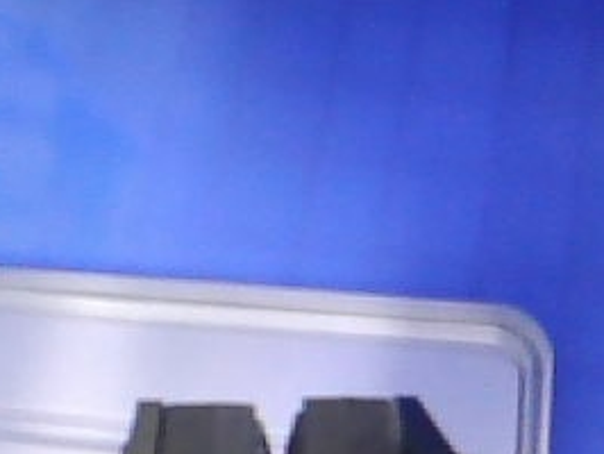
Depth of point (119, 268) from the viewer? 37.1 centimeters.
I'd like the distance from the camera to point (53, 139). 39.7 centimeters.
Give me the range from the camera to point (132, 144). 39.1 centimeters.
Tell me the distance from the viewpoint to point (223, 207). 37.4 centimeters.
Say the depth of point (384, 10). 39.1 centimeters.
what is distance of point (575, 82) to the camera 37.0 centimeters.
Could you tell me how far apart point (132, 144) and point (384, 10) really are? 10.0 centimeters.
